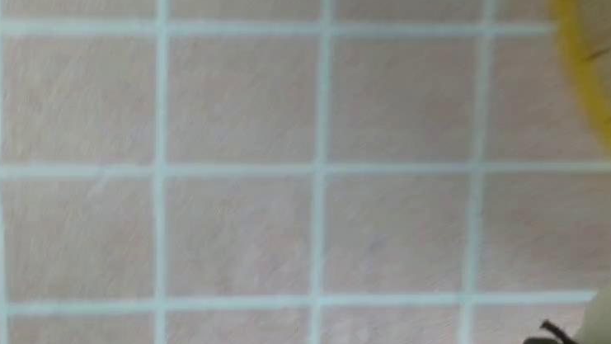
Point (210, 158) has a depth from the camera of 23.3 cm.
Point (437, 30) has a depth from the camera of 23.1 cm.
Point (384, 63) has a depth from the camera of 23.2 cm.
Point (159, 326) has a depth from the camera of 23.5 cm.
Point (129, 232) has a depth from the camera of 23.4 cm.
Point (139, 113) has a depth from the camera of 23.3 cm.
